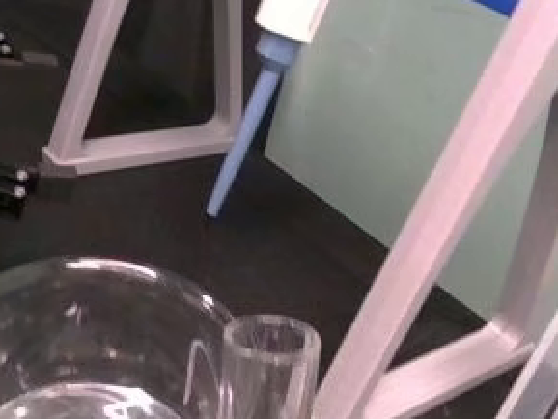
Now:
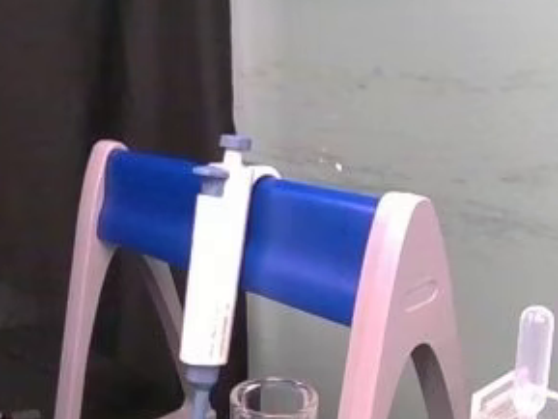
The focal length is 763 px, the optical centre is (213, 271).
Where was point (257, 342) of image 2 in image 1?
[287, 93]
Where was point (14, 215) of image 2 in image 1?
out of view
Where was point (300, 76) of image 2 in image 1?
out of view
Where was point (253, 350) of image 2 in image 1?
[281, 100]
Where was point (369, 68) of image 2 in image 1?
out of view
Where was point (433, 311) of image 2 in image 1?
out of view
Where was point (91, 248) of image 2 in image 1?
out of view
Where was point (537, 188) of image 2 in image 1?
out of view
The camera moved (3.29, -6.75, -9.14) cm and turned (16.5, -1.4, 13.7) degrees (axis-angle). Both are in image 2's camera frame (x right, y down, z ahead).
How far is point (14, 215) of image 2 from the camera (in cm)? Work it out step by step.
Match in image 1: out of view, so can't triangulate
Depth by eye: about 90.2 cm
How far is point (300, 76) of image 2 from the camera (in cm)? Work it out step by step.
Match in image 1: out of view, so can't triangulate
Depth by eye: about 91.4 cm
